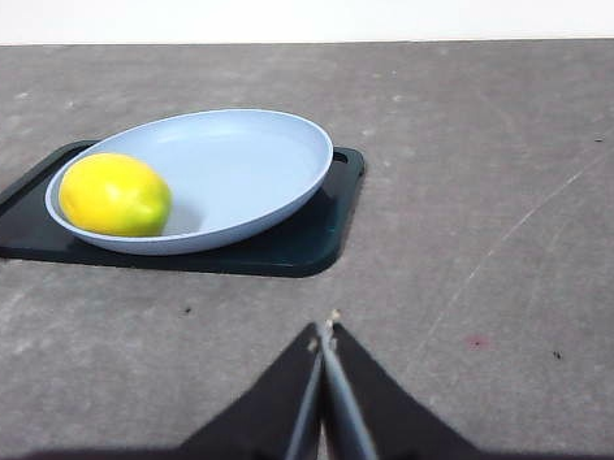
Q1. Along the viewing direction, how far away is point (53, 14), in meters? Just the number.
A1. 0.821

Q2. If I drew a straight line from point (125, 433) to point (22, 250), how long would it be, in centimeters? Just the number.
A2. 17.9

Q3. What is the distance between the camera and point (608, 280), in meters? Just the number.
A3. 0.325

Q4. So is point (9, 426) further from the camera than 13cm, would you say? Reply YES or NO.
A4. YES.

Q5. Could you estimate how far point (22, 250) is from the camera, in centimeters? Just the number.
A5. 39.0

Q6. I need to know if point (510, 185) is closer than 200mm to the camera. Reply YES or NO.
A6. NO.

